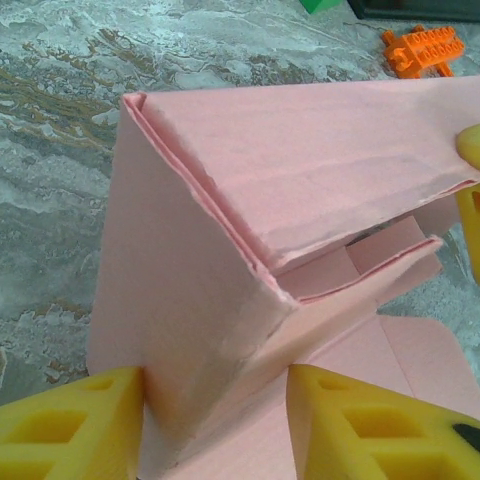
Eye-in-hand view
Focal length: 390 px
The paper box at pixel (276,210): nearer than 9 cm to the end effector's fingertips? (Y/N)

Y

